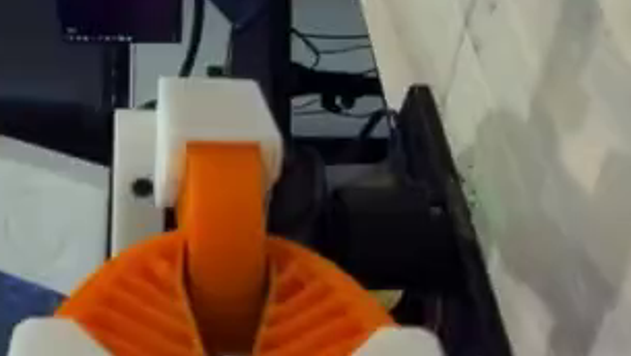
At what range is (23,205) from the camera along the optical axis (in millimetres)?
298

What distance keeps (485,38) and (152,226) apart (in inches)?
9.18

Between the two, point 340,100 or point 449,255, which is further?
point 340,100

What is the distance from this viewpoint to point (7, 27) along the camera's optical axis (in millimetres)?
3472

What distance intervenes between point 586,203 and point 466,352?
12.1 centimetres

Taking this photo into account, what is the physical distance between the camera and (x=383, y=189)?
437 mm

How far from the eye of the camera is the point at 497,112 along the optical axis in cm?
41.1

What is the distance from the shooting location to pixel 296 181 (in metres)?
0.35

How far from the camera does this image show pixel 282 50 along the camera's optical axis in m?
0.90

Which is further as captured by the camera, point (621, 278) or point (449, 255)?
point (449, 255)

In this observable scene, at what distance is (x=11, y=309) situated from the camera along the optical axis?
103.44 inches

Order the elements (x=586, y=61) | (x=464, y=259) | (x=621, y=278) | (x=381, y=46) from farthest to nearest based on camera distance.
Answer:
(x=381, y=46) > (x=464, y=259) > (x=586, y=61) > (x=621, y=278)

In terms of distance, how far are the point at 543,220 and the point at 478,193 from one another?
69 millimetres

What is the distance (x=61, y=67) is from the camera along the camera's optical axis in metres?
3.39

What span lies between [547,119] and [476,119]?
0.246 ft

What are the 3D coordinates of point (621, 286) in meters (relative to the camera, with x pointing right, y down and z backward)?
(0.116, 0.042, -0.307)

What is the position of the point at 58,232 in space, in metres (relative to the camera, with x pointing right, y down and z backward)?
(-0.105, 0.022, -0.297)

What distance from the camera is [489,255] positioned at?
41.8cm

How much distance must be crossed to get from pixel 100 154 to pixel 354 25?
267.4cm

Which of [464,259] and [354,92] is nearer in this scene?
[464,259]

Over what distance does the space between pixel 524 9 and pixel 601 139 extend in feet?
0.30

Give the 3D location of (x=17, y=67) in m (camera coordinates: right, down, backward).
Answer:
(-1.369, -0.513, -3.351)

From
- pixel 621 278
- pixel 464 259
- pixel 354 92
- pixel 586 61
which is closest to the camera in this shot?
pixel 621 278
